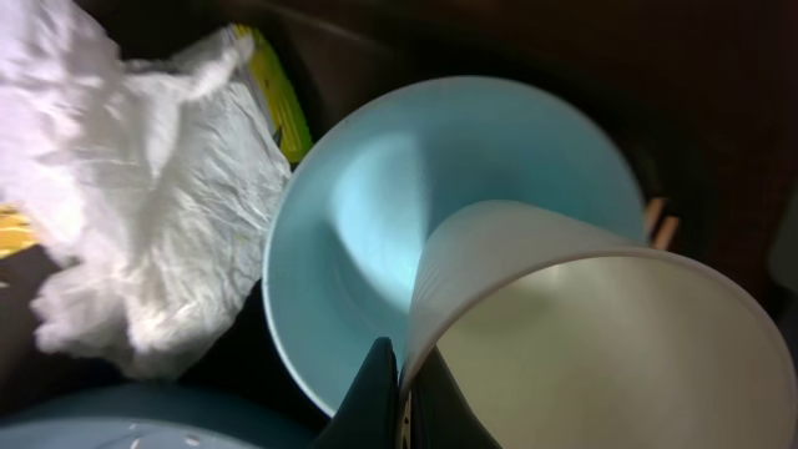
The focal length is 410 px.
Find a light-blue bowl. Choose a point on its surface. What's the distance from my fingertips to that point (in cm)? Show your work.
Where the fingertips would meet: pixel (394, 371), depth ≈ 9.5 cm
Light-blue bowl: pixel (464, 141), depth ≈ 13.0 cm
Ahead = object depth - fingertip depth = 13.0 - 9.5 = 3.5 cm
Right of the fingertips ≈ 2.2 cm
Down from the fingertips ≈ -6.1 cm
Distance = sqrt(ahead^2 + right^2 + down^2) = sqrt(3.5^2 + 2.2^2 + (-6.1)^2) = 7.4 cm
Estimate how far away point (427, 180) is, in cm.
13.7
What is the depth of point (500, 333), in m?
0.138
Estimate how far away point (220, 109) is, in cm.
11.6
